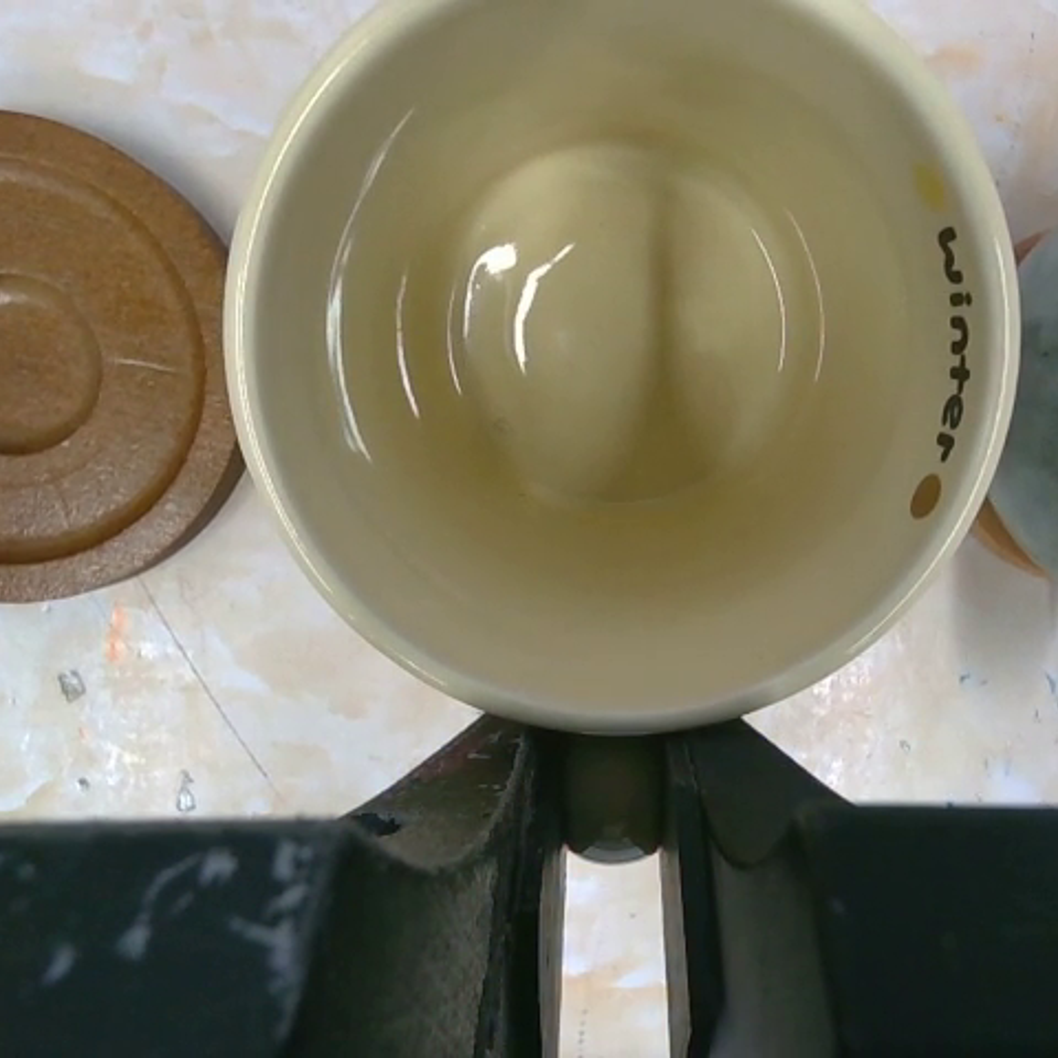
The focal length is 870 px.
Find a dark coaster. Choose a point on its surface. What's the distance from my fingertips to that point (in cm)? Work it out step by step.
Where the fingertips would meet: at (621, 653), depth ≈ 14.9 cm
Dark coaster: at (87, 441), depth ≈ 19.6 cm
Ahead = object depth − fingertip depth = 19.6 − 14.9 = 4.7 cm
Right of the fingertips ≈ -12.4 cm
Down from the fingertips ≈ -4.2 cm
Straight-line distance = √(ahead² + right² + down²) = √(4.7² + (-12.4)² + (-4.2)²) = 13.9 cm
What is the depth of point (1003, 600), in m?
0.223
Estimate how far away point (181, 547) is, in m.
0.206
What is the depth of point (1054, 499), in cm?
16.0
